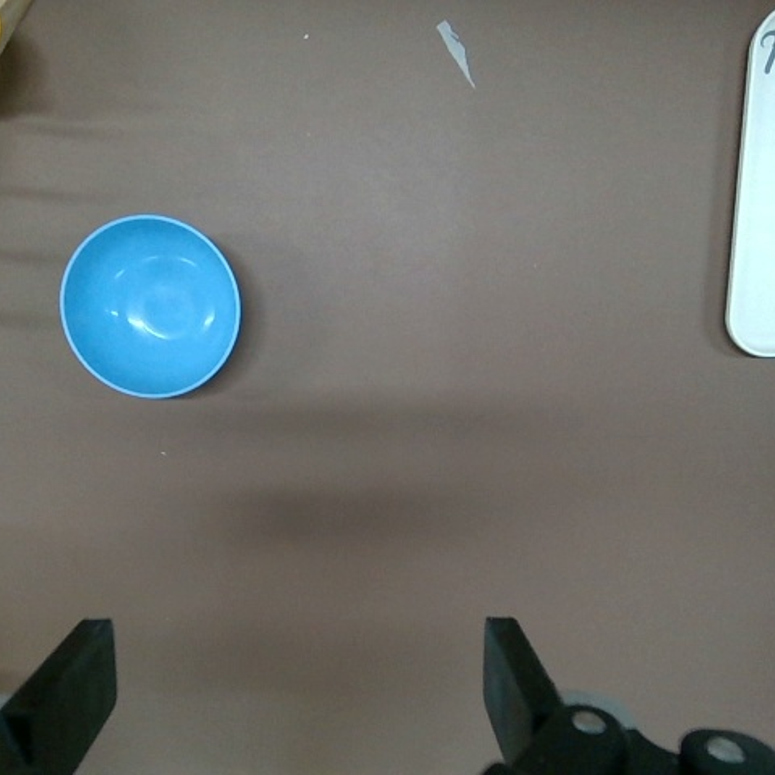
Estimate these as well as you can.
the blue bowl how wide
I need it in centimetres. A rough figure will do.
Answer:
13
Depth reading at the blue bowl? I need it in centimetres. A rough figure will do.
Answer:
50
